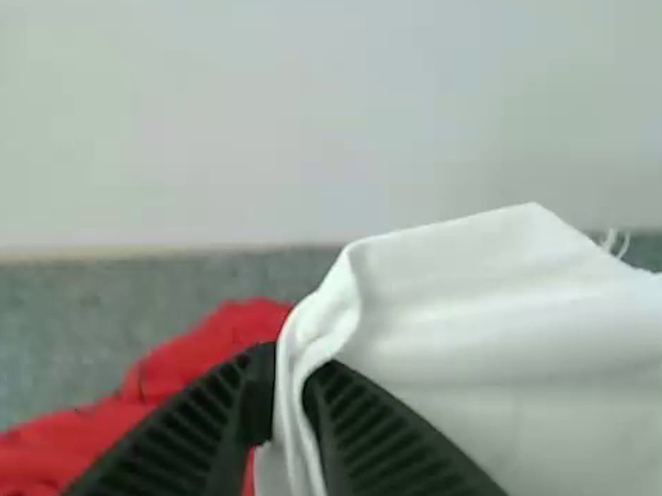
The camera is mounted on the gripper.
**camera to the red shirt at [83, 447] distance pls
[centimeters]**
39.3cm.

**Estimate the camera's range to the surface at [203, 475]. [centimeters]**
9.4cm.

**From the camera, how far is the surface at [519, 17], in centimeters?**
41.6cm.

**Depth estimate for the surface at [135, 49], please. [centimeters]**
45.1cm.

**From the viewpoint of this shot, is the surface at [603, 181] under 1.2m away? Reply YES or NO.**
YES.

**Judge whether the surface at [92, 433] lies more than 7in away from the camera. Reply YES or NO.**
YES.

